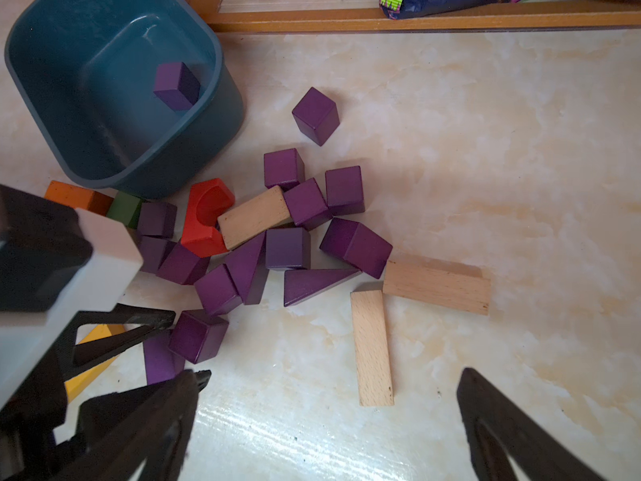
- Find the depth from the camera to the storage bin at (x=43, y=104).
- 25.6cm
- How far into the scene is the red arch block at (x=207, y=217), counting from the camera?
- 24.3cm
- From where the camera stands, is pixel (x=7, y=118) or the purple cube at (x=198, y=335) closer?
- the purple cube at (x=198, y=335)
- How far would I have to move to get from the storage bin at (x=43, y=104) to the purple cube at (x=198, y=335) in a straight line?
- 25.7cm
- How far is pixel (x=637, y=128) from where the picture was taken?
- 20.8cm
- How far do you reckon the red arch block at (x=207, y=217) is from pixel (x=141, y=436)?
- 19.1cm
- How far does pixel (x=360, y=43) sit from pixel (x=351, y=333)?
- 26.5cm
